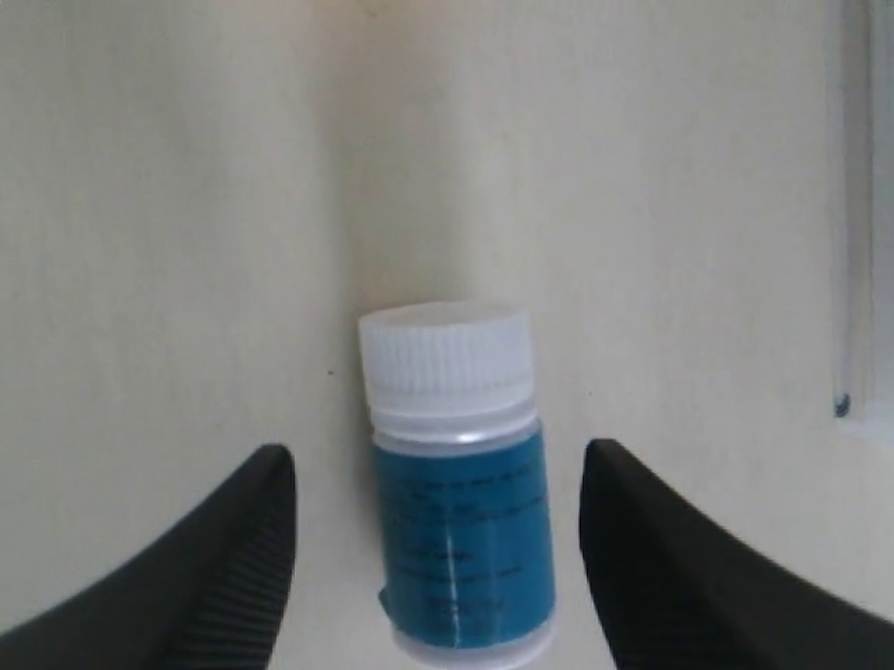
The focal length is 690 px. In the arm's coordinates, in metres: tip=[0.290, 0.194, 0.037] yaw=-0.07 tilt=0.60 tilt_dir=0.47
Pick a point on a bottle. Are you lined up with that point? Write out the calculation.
Bottle: pixel (461, 532)
Where the gripper would land, going straight down: (393, 461)
Gap right in the picture ≈ 0.010 m
Gap up in the picture ≈ -0.013 m
Picture right, in the arm's axes = (cos(yaw), sin(yaw)) = (cos(-0.07), sin(-0.07)) = (0.998, -0.070)
Picture up, in the arm's axes = (-sin(yaw), cos(yaw)) = (0.070, 0.998)
Move = gap right × picture right + gap up × picture up = 0.010 × (0.998, -0.070) + (-0.013) × (0.070, 0.998) = (0.009, -0.014) m
New position = tip + move = (0.290, 0.194) + (0.009, -0.014) = (0.299, 0.180) m
Distance to move = √(0.009² + (-0.014)²) = 0.017 m
Lined up (within 0.02 m)? 0.017 < 0.02, so yes
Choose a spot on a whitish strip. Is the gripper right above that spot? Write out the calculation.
Whitish strip: pixel (855, 208)
Where the gripper would land, going straight down: (393, 461)
Gap right in the picture ≈ 0.192 m
Gap up in the picture ≈ 0.063 m
Picture right, in the arm's axes = (cos(yaw), sin(yaw)) = (cos(-0.07), sin(-0.07)) = (0.998, -0.070)
Picture up, in the arm's axes = (-sin(yaw), cos(yaw)) = (0.070, 0.998)
Move = gap right × picture right + gap up × picture up = 0.192 × (0.998, -0.070) + 0.063 × (0.070, 0.998) = (0.196, 0.049) m
New position = tip + move = (0.290, 0.194) + (0.196, 0.049) = (0.486, 0.243) m
Distance to move = √(0.196² + 0.049²) = 0.202 m
Lined up (within 0.02 m)? 0.202 ≥ 0.02, so no
